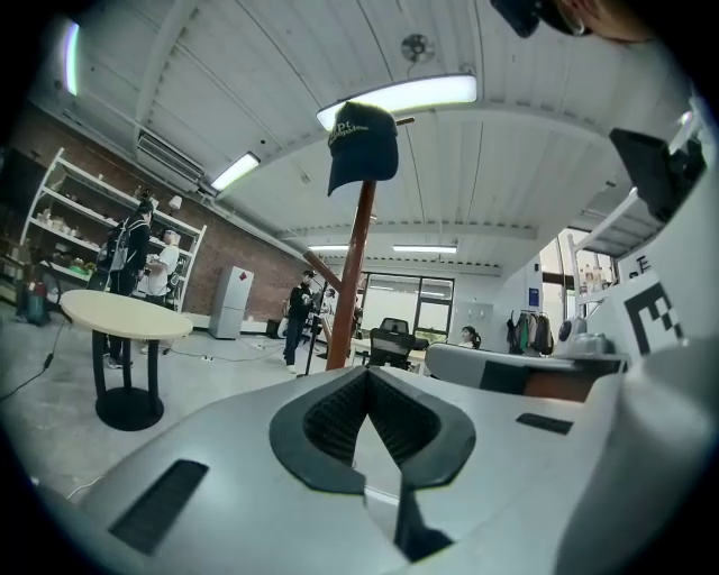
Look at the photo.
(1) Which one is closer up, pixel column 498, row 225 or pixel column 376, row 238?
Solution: Pixel column 498, row 225.
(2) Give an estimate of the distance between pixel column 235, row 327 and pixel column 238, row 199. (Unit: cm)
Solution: 255 cm.
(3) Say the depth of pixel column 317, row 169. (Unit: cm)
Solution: 189 cm.
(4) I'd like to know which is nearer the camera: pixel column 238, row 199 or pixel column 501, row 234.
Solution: Pixel column 501, row 234.
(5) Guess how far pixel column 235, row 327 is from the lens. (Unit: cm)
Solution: 290 cm.
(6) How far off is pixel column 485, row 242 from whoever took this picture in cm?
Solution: 261 cm.
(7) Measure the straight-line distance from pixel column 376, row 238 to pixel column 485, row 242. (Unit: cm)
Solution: 210 cm.
